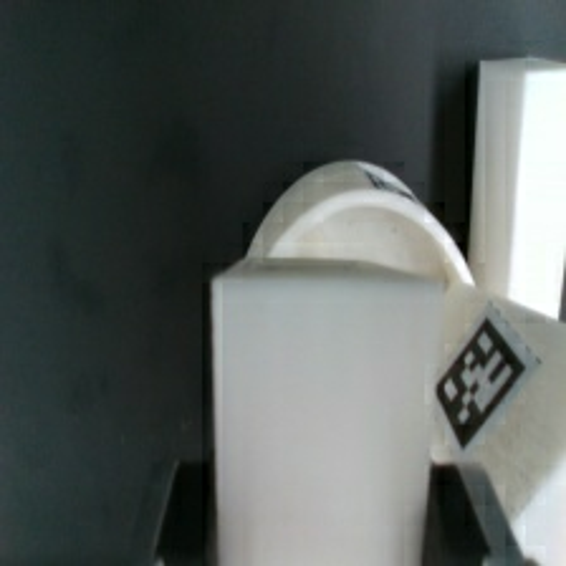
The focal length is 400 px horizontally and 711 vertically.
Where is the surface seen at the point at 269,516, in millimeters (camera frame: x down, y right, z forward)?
(26, -3, 76)

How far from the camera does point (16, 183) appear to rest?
15.6 cm

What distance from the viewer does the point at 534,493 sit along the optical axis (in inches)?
3.12

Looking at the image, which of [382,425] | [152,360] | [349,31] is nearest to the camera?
[382,425]

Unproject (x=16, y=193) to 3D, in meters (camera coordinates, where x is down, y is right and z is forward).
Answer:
(-0.019, -0.106, 0.157)

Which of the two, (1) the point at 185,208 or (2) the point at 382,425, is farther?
(1) the point at 185,208

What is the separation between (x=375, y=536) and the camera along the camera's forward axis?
3.02 inches

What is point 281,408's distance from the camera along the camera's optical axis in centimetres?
7.6

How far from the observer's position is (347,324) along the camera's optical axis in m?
0.076

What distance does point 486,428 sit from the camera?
0.315 ft

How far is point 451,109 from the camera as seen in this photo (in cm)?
16.0

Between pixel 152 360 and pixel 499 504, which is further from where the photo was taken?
pixel 152 360

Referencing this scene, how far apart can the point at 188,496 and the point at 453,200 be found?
13.1 centimetres

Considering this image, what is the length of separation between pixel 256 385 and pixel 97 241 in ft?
0.372

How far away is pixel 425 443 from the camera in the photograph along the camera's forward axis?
0.077 metres

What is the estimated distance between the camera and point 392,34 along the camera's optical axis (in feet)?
0.501

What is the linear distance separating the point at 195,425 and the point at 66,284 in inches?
2.49

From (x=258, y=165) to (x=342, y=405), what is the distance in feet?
0.312

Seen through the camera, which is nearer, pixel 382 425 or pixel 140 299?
pixel 382 425

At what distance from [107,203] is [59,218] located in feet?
0.064

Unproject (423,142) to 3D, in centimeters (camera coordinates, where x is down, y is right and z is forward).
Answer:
(-3.1, 5.5, 16.2)

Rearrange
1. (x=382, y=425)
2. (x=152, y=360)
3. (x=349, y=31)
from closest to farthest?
(x=382, y=425) → (x=349, y=31) → (x=152, y=360)

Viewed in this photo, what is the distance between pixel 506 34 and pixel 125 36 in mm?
145
